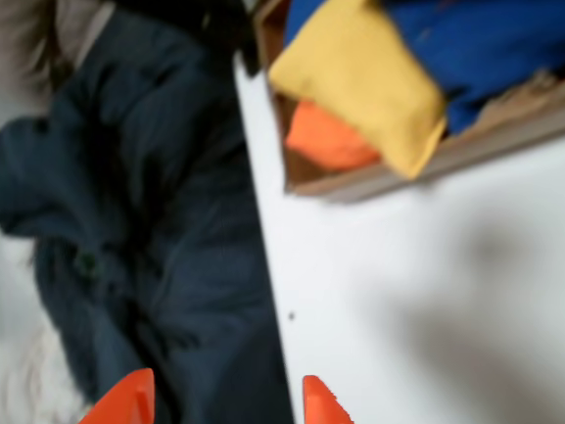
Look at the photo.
Along the camera's viewing axis, the point at 560,157 is 17.7cm out.
In the comparison between the point at 513,91 and the point at 538,411, the closer to the camera is the point at 513,91.
Relative to the camera, the point at 324,41 sits at a depth of 14.4cm.
The point at 538,411 lies at a distance from the point at 560,157 of about 14.5cm.
Relative to the camera, the point at 392,371 sits at a depth of 25.6cm.
The scene depth at the point at 561,205 is 17.7cm.
